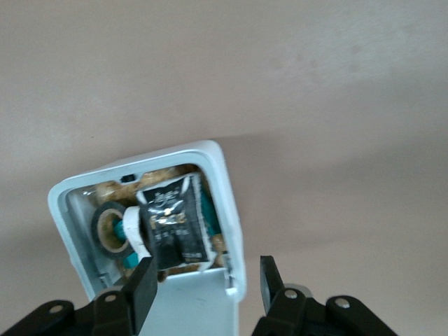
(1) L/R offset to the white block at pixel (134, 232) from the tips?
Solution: 6.9 centimetres to the left
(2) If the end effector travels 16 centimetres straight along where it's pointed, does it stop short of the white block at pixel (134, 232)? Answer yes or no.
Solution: No
